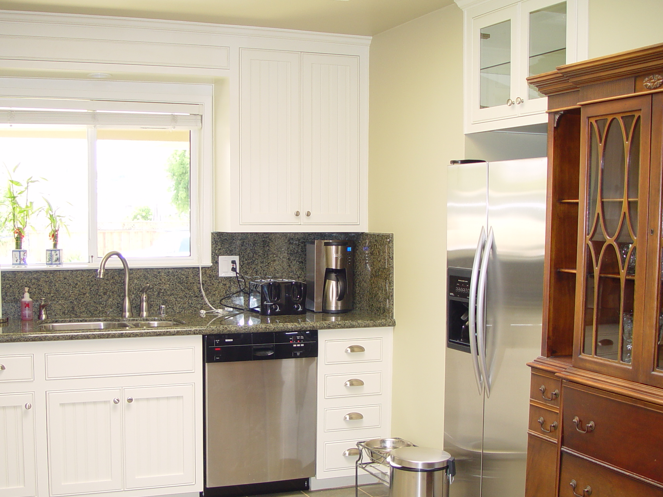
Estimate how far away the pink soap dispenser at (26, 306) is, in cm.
373.4
